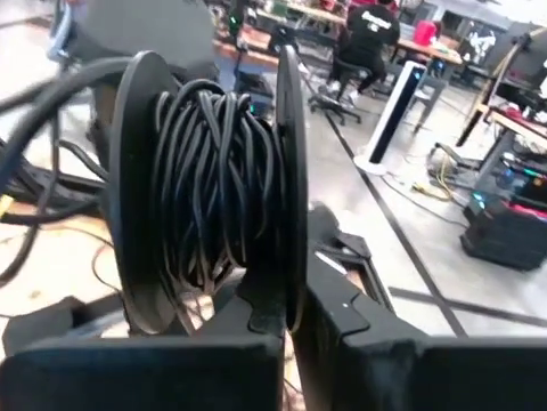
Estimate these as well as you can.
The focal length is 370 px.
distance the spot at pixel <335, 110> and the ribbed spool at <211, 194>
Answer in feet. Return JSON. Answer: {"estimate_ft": 14.0}
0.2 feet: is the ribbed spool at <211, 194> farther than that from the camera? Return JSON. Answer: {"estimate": true}
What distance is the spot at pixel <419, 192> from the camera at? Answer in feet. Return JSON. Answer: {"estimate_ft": 10.5}
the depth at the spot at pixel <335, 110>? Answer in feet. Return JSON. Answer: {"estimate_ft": 13.6}
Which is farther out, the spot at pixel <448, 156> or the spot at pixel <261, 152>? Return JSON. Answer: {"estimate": "spot at pixel <448, 156>"}
